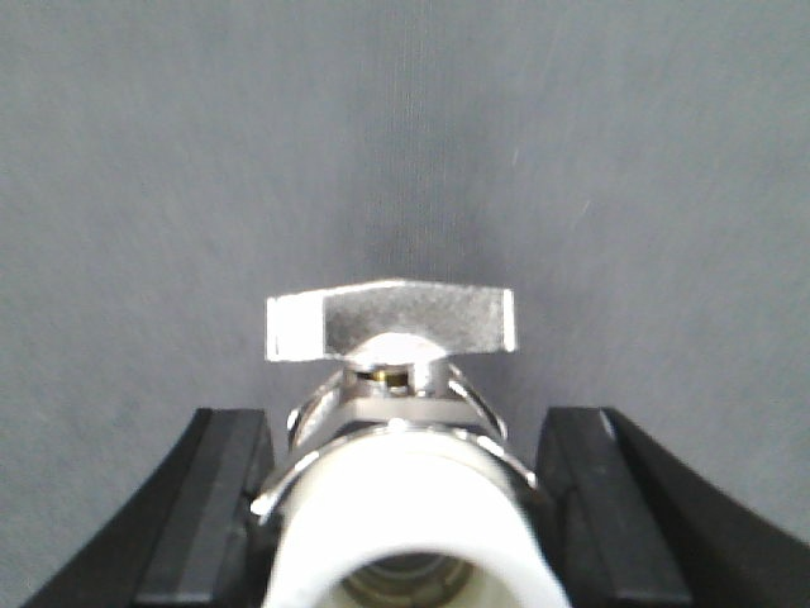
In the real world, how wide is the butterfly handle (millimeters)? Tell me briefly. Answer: I'd put it at 15 millimeters.
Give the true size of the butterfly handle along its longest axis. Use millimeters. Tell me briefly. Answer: I make the butterfly handle about 48 millimeters.
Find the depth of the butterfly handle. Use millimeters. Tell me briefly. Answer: Roughly 109 millimeters.
